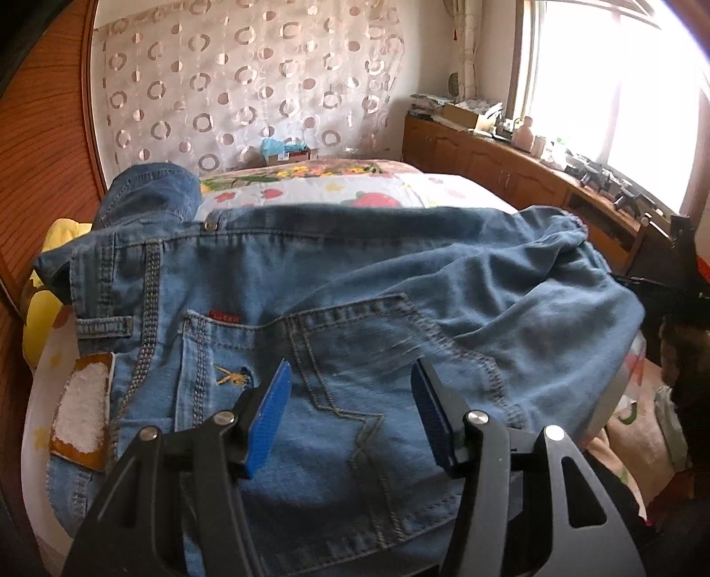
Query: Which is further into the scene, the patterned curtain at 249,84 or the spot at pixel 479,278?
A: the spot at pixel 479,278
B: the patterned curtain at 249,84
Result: B
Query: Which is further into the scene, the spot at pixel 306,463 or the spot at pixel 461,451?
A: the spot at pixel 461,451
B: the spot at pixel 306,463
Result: B
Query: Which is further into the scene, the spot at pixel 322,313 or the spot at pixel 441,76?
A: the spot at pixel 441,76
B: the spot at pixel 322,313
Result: A
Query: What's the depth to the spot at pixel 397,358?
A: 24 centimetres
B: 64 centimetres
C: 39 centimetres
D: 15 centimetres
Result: D
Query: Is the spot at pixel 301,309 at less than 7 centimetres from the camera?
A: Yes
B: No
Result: B
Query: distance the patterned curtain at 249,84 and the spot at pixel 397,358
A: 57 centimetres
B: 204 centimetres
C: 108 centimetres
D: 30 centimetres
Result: B
